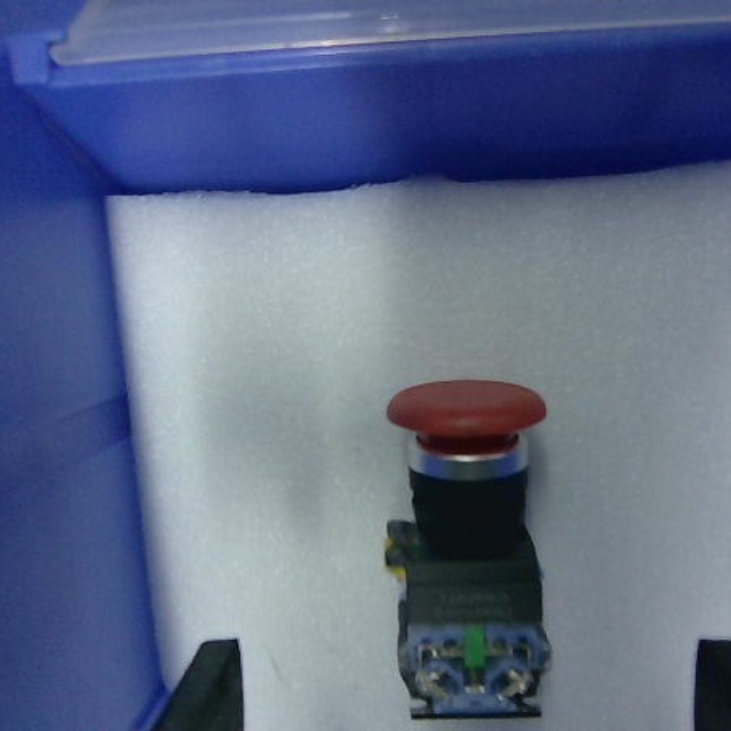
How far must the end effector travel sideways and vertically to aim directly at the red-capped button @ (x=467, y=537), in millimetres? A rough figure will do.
Left by 1 millimeter and up by 20 millimeters.
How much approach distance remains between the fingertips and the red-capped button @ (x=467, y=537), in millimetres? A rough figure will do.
~19 millimeters.
